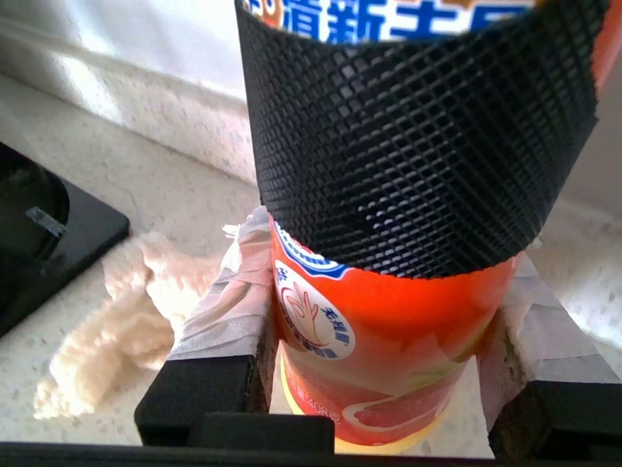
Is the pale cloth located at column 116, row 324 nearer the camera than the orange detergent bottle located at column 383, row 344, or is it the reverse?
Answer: It's the orange detergent bottle.
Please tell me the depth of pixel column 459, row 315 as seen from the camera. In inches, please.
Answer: I'd say 3.2 inches.
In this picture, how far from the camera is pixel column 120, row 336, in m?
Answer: It's roughly 0.163 metres from the lens.
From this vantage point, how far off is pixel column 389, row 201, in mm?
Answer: 65 millimetres, roughly.
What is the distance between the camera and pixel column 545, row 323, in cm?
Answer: Depth: 9.2 centimetres.
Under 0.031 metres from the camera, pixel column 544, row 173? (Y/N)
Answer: N
